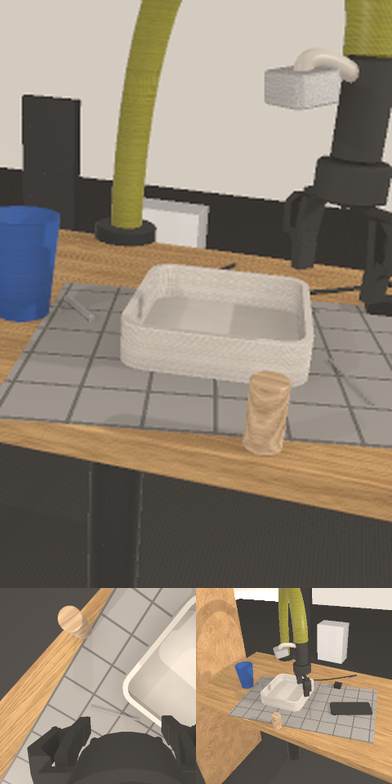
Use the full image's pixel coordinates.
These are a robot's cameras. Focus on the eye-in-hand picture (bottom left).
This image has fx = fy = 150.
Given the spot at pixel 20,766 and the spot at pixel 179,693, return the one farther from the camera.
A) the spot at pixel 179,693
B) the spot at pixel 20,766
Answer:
B) the spot at pixel 20,766
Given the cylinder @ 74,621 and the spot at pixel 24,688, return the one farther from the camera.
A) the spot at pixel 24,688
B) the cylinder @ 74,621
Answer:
A) the spot at pixel 24,688
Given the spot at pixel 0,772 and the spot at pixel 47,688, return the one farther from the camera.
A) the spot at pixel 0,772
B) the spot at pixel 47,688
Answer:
A) the spot at pixel 0,772
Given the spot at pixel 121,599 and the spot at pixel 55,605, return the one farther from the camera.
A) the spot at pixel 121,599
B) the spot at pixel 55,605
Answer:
B) the spot at pixel 55,605
